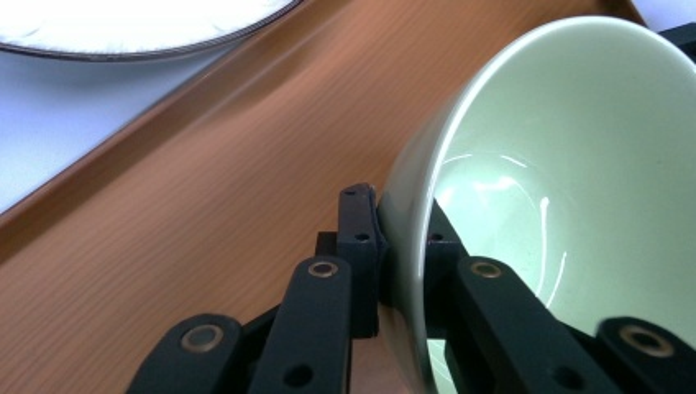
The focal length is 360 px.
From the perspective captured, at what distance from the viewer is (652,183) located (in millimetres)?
159

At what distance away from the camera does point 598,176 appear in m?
0.172

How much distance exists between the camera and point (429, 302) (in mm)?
81

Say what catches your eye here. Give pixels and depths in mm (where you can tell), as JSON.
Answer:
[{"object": "bowl", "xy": [567, 189], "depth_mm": 180}, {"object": "plate", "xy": [123, 25]}]

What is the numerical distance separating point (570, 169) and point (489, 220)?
0.152 feet

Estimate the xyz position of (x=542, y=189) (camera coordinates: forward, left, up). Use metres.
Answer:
(0.182, -0.099, 0.004)

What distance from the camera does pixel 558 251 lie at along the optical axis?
0.600 ft

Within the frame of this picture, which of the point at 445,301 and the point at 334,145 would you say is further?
the point at 334,145

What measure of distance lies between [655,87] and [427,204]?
10.9cm

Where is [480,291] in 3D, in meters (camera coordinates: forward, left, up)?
(0.067, -0.025, -0.018)

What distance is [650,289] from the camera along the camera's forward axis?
0.162 m

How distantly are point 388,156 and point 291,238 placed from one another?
0.238 feet

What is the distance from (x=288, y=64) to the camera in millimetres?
181

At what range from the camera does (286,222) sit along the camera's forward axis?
0.160 meters

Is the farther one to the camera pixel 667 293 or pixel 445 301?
pixel 667 293

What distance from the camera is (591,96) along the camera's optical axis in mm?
142

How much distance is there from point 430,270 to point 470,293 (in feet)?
0.045

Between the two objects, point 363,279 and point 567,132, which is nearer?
point 363,279
